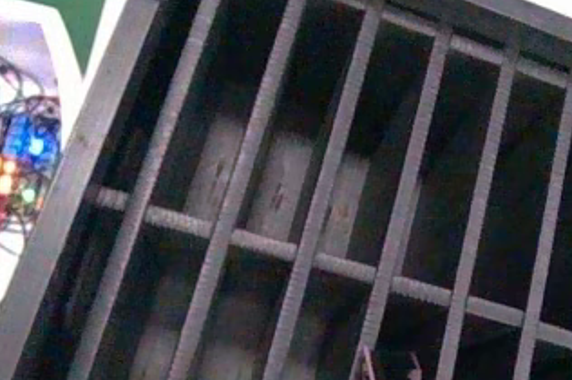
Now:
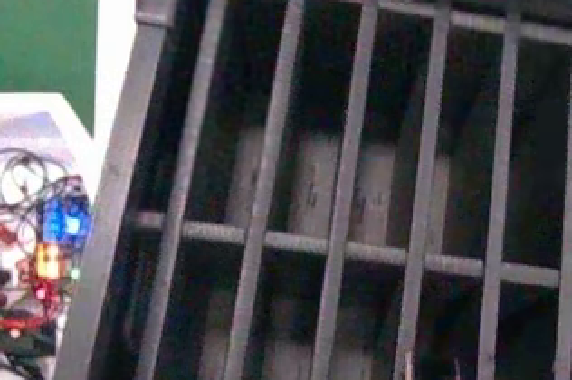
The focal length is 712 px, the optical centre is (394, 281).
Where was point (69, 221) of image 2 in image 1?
[34, 141]
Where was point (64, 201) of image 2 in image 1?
[33, 120]
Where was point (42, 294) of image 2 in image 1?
out of view
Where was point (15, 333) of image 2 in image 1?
out of view
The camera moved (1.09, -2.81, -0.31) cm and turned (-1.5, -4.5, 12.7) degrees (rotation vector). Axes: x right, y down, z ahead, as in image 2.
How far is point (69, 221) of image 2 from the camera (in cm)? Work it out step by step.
In image 1: (34, 141)
Lens distortion: small
With the camera's turn undone = (34, 141) rotated by (1.5, 4.5, -12.7) degrees = (77, 201)
Disparity in y = 201 − 221 = -20 px
Pixels from centre = 201 − 281 = -80 px
Depth = (focal length × move down − pixels from centre × move ahead) ÷ disparity = (712 × (-2.81) − (-80) × (-0.31)) ÷ (-20) = (-2000.72 − 24.8) ÷ (-20) = -2025.52 ÷ (-20) = 101.3 cm
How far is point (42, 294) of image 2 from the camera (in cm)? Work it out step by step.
In image 1: out of view, so can't triangulate
Depth by eye ≈ 98.1 cm
